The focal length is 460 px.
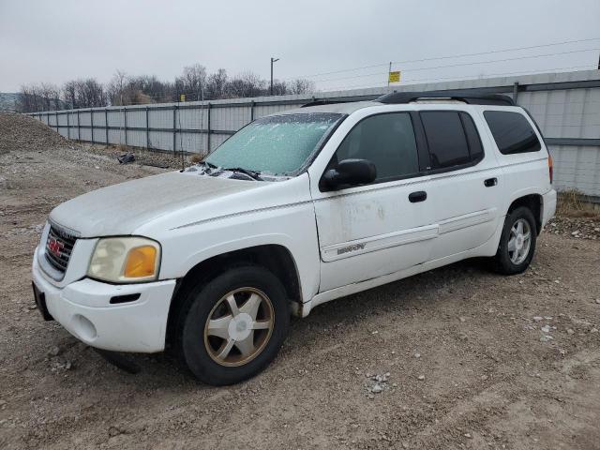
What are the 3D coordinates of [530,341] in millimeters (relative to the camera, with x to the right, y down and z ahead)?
(1764, 894, 3520)

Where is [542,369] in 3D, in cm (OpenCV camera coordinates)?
(165, 98, 312)

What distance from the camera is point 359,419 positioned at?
2.60 m

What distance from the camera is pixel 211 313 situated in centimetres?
274

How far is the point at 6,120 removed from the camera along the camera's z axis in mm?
22109

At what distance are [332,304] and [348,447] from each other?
192cm

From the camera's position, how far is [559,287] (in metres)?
4.71

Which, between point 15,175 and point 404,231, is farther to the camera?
point 15,175

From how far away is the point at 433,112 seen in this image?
405 cm

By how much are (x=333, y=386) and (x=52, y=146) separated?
20947 millimetres

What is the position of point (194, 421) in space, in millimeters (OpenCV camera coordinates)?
(-597, 1113, 2602)

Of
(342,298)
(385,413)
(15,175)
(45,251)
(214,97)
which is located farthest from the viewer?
(214,97)

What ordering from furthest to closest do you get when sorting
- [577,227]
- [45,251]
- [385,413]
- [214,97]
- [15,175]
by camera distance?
[214,97], [15,175], [577,227], [45,251], [385,413]

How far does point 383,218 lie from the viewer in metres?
3.48

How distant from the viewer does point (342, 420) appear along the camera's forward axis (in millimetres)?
2596

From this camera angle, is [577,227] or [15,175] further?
[15,175]

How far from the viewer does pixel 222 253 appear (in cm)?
277

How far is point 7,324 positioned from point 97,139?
31776 millimetres

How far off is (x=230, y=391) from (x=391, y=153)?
7.04ft

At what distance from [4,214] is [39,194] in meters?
2.25

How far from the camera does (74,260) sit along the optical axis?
264 cm

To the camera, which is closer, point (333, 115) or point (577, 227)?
point (333, 115)

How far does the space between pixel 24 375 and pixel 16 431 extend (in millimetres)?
628
